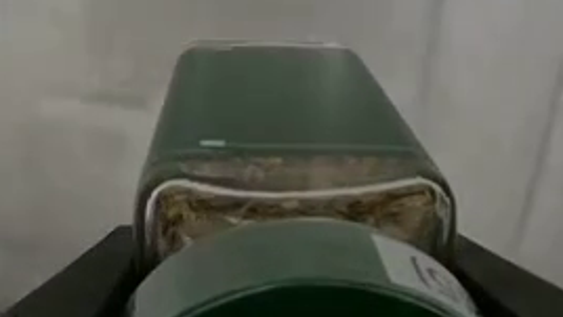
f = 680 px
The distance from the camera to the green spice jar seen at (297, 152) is 8.7cm.
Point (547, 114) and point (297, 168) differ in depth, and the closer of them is point (297, 168).
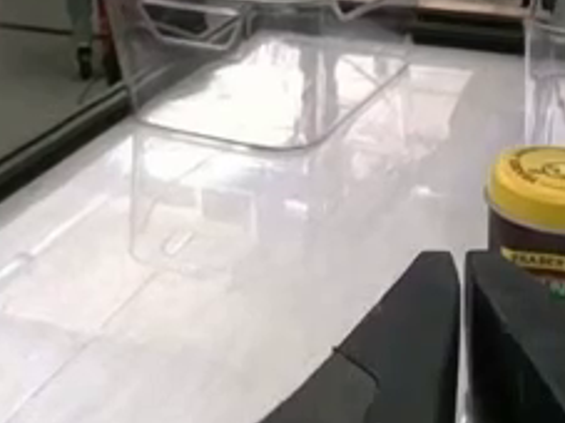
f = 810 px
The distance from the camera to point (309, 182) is 51.0cm.
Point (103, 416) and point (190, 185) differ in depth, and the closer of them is point (103, 416).
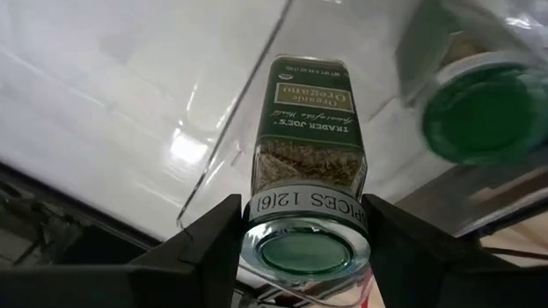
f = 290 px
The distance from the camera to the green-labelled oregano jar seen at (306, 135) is 10.2cm.
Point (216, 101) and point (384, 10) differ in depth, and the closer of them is point (384, 10).
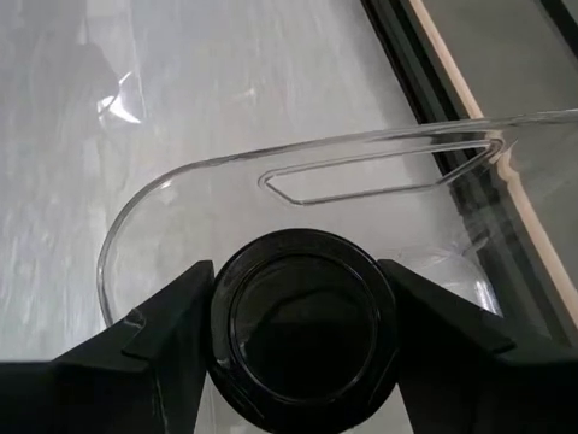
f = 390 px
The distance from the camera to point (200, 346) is 8.5cm.
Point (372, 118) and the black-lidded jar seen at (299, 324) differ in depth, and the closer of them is the black-lidded jar seen at (299, 324).
